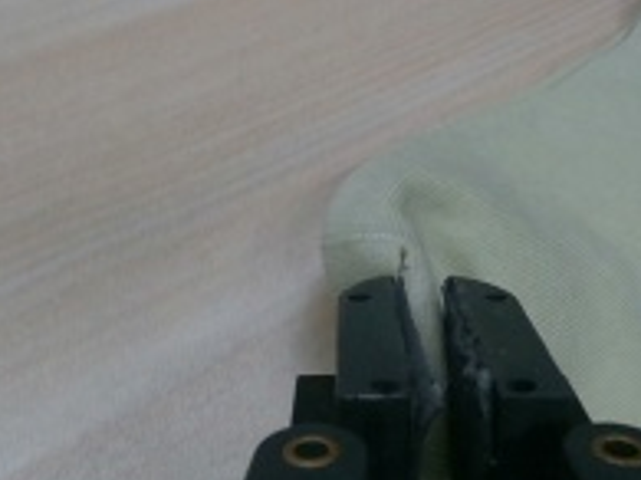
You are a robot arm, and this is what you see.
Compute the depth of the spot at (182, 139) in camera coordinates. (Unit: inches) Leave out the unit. 5.8
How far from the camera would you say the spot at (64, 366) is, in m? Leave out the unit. 0.117
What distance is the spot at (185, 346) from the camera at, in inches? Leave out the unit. 4.8
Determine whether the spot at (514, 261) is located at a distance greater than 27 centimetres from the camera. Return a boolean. False
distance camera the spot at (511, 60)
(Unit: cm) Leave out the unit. 17.3
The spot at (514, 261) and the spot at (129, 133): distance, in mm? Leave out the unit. 79
